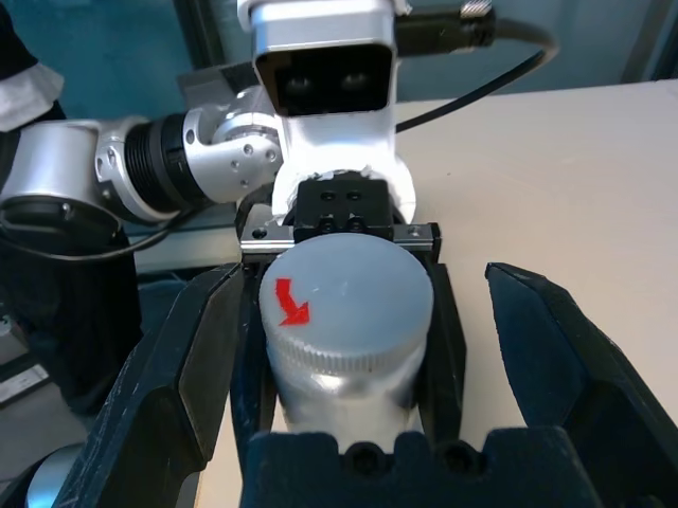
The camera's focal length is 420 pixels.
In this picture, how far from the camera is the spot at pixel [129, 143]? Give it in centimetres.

Around 23.8 centimetres.

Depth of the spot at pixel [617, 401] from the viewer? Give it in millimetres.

Estimated at 71 millimetres.

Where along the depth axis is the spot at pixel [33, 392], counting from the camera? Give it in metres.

It's about 1.095 metres away.

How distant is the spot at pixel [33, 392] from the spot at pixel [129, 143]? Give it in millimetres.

My estimate is 1172 millimetres.

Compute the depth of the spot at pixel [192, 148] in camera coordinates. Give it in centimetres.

22.3 centimetres from the camera.

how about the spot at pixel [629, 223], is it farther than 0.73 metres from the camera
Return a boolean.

false

